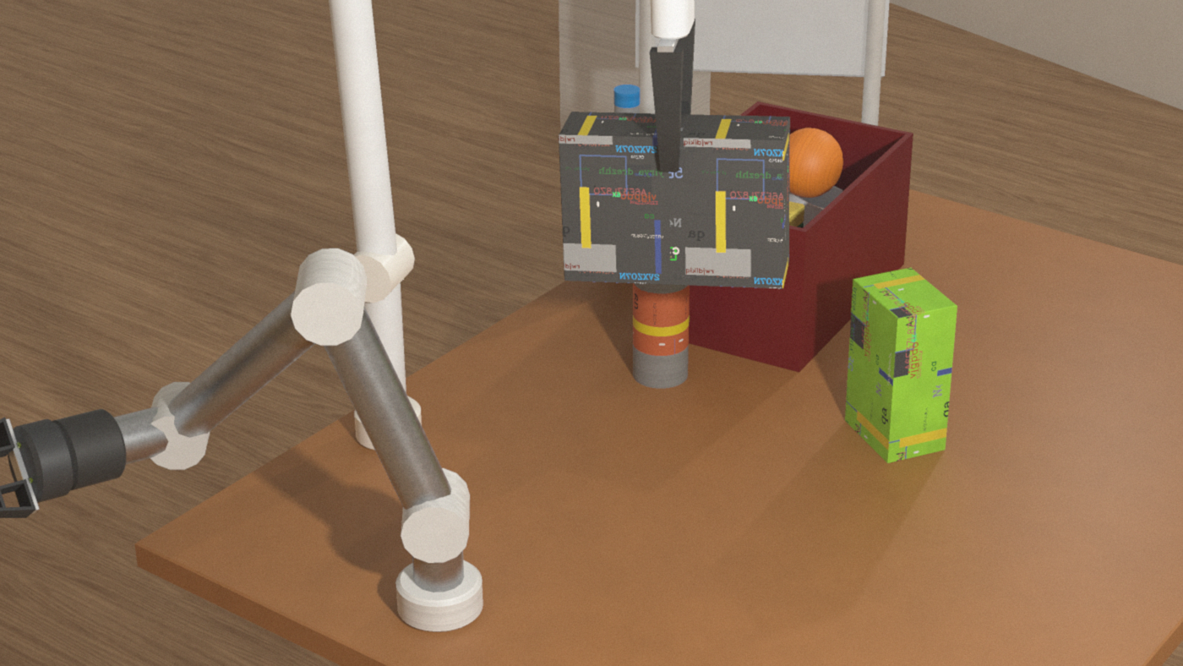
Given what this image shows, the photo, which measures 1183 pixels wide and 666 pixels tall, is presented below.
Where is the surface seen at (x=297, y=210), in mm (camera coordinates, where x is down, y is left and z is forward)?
(-254, 610, 4480)

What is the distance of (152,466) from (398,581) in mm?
1745

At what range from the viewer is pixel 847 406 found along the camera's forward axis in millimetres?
2248

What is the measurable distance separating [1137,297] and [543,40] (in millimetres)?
3016

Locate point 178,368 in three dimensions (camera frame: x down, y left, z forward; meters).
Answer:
(0.063, 0.746, 3.899)

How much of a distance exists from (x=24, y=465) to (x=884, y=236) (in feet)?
3.403

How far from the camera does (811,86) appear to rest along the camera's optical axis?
506.3 centimetres

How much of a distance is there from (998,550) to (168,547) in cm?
79.1

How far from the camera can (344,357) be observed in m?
1.817

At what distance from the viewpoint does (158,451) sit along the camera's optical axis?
79.28 inches

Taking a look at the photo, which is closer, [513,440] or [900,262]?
[513,440]

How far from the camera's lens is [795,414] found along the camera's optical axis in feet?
7.456

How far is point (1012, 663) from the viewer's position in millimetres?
1895

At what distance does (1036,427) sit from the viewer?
7.372 ft

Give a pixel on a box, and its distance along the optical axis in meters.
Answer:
(680,210), 1.960 meters

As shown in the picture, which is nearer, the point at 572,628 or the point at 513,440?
the point at 572,628

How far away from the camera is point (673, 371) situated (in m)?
2.316
